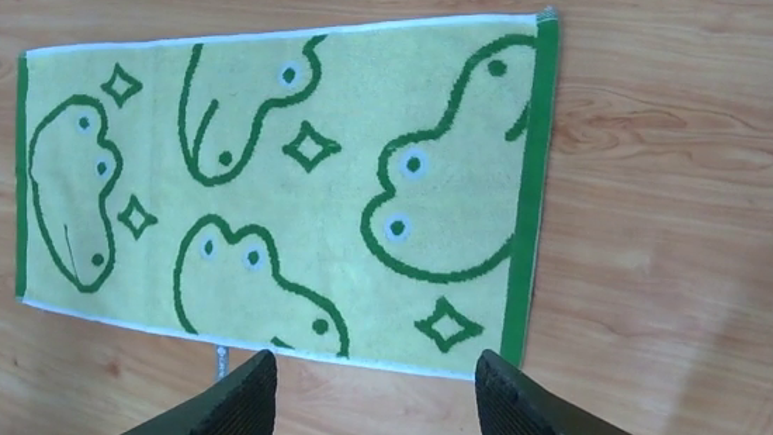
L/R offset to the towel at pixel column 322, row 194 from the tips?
Left: 4.2 cm.
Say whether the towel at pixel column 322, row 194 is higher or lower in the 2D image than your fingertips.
Higher.
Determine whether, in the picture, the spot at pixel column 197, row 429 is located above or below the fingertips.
Below.
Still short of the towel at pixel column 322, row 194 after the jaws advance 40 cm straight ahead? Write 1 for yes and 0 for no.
0
